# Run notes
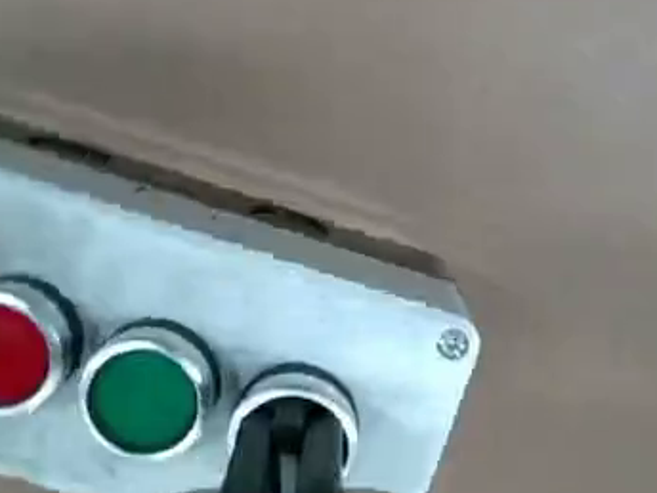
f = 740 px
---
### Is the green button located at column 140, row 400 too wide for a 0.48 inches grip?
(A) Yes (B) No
(A) Yes

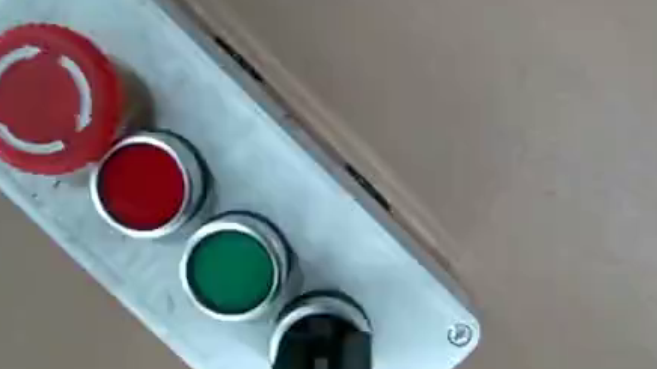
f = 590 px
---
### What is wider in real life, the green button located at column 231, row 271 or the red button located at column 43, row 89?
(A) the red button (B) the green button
(A) the red button

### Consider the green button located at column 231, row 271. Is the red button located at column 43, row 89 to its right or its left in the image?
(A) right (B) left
(B) left

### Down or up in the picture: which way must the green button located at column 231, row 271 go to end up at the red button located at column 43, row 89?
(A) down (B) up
(B) up

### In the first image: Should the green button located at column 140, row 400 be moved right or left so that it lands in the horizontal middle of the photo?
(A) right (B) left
(A) right

